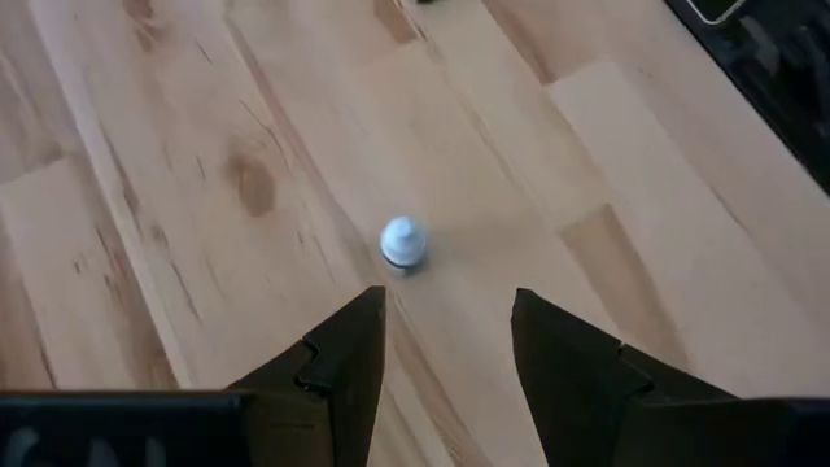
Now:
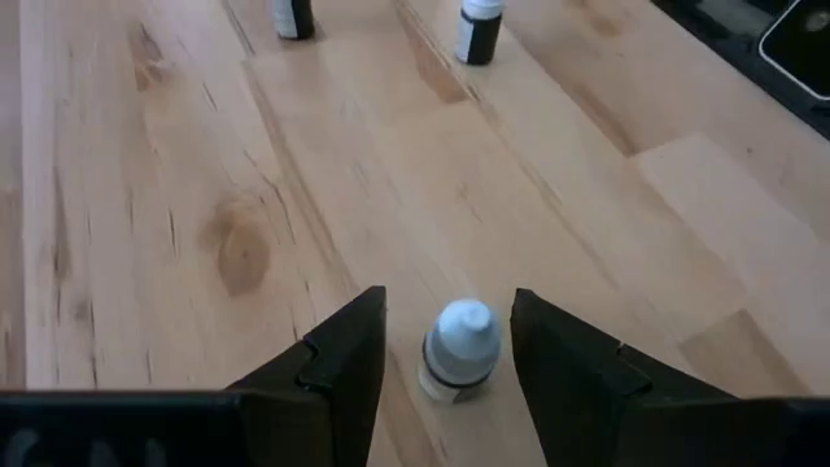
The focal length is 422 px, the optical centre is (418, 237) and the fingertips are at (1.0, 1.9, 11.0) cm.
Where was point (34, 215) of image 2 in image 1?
[100, 167]
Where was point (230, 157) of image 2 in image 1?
[231, 108]
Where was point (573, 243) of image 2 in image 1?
[494, 162]
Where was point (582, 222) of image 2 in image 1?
[502, 145]
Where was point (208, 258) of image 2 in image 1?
[232, 190]
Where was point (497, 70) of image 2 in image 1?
[442, 7]
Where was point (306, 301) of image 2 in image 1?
[306, 217]
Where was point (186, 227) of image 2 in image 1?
[211, 167]
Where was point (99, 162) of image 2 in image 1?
[132, 120]
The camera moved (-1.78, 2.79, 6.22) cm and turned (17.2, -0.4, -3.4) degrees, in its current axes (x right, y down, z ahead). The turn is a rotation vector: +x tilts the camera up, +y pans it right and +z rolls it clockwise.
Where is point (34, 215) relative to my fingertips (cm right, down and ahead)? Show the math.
Same point in image 1: (100, 167)
Lens distortion: small
Corrected for the turn = (100, 167) rotated by (-17.2, 0.4, 3.4) degrees = (109, 276)
Shift in x = 109 − 34 = 75 px
Pixels from centre = 109 − 418 = -309 px
Depth = (focal length × move right − pixels from centre × move ahead) / shift = (422 × (-1.78) − (-309) × 6.22) / 75 = (-751.16 − (-1921.98)) / 75 = 1170.82 / 75 = 15.6 cm
Right of the camera ≈ -14.4 cm
Down from the camera ≈ -0.8 cm
Offset = (right, down, depth) − fingertips = (-14.4, -0.8, 15.6) − (1.0, 1.9, 11.0) = (-15.4, -2.7, 4.6) cm
If I closed now, would that point be between the fingertips? no
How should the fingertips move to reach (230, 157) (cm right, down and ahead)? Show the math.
Same point in image 1: (231, 108)
Lens distortion: small
Corrected for the turn = (231, 108) rotated by (-17.2, 0.4, 3.4) degrees = (247, 229)
Shift in y = 229 − 157 = 72 px
Pixels from centre = 229 − 237 = -8 px
Depth = (focal length × move down − pixels from centre × move ahead) / shift = (422 × 2.79 − (-8) × 6.22) / 72 = (1177.38 − (-49.76)) / 72 = 1227.14 / 72 = 17.0 cm
Right of the camera = (x − centre x) × depth / focal length = (230 − 418) × 17.0 / 422 = -7.6 cm
Down from the camera = (y − centre y) × depth / focal length = (157 − 237) × 17.0 / 422 = -3.2 cm
Offset = (right, down, depth) − fingertips = (-7.6, -3.2, 17.0) − (1.0, 1.9, 11.0) = (-8.6, -5.1, 6.0) cm
If I closed now, would that point be between the fingertips? no
